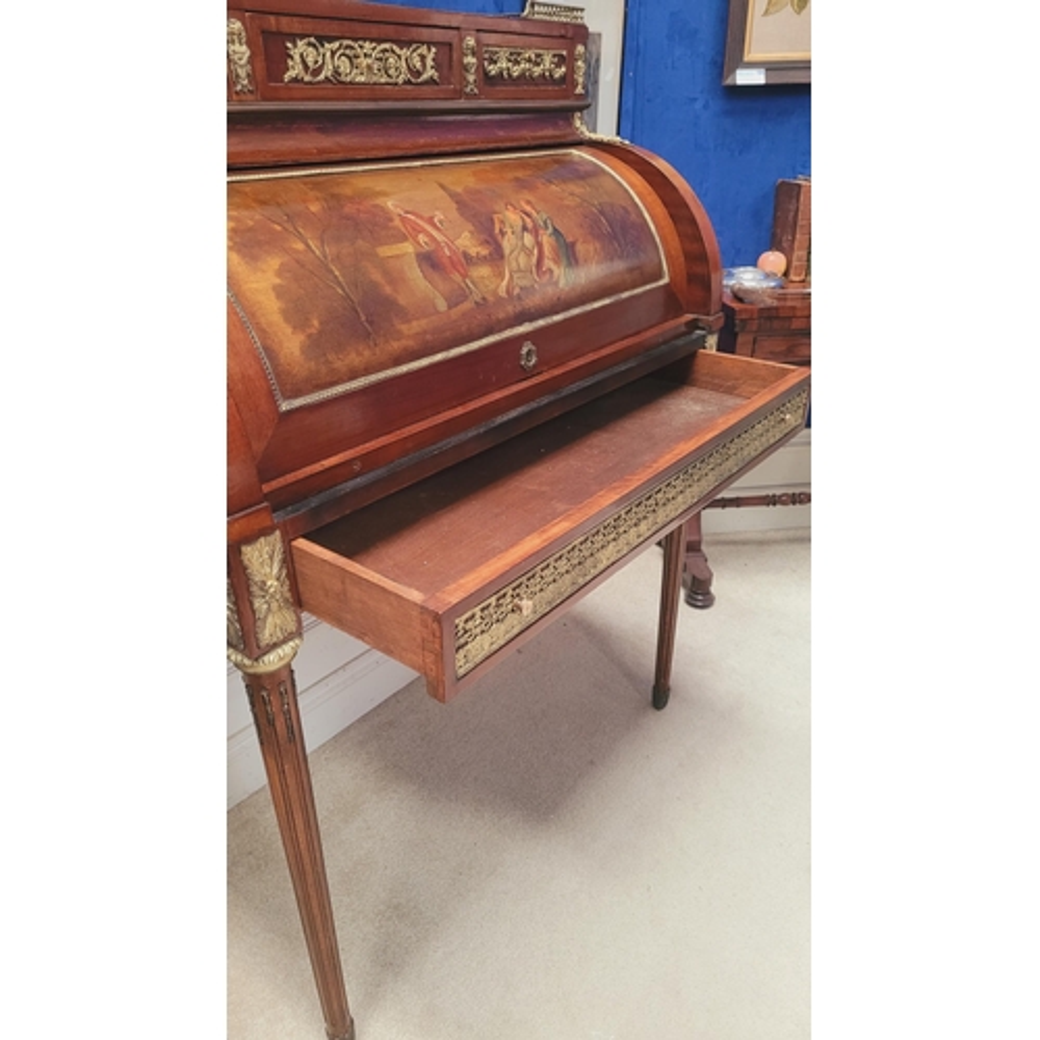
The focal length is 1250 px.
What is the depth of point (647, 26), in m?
2.392
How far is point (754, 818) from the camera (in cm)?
204.4
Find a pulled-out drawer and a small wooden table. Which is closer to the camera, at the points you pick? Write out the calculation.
Pulled-out drawer: pixel (541, 514), depth ≈ 154.0 cm
Small wooden table: pixel (762, 344), depth ≈ 259.6 cm
Compare the depths: 154.0 < 259.6
Closer to the camera: pulled-out drawer
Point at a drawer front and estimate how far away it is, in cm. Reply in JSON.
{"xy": [616, 539], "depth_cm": 147.4}
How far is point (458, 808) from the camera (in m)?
2.060
